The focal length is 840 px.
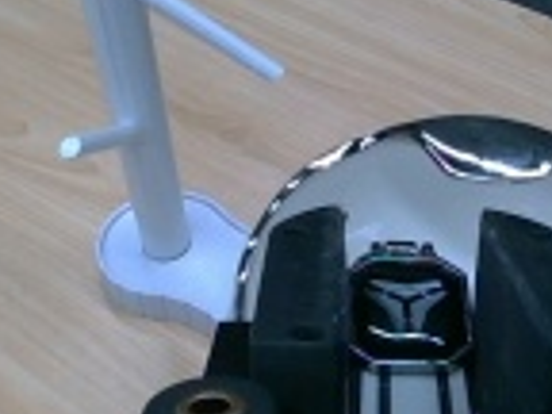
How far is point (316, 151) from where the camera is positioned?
407mm

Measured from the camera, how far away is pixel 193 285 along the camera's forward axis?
0.34 meters

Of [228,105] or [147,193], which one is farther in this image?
[228,105]

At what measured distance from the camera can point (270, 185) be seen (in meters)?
0.39

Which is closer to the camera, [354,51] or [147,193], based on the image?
[147,193]

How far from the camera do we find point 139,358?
33.2cm

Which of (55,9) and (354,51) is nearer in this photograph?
(354,51)

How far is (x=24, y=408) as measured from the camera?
321 mm

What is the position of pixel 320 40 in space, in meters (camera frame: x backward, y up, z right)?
(-0.466, 0.092, 0.025)

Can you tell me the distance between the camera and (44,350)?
338 millimetres

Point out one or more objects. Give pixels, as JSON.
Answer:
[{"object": "bowl", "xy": [473, 205]}]

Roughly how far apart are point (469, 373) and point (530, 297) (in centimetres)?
2.3

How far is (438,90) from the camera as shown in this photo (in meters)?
0.43

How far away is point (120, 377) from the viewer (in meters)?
0.33

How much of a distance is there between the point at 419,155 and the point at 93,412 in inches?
6.41

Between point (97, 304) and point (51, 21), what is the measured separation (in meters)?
0.21

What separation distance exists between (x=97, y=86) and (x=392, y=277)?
35.6 cm

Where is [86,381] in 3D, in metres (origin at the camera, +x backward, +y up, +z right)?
(-0.327, -0.068, -0.073)
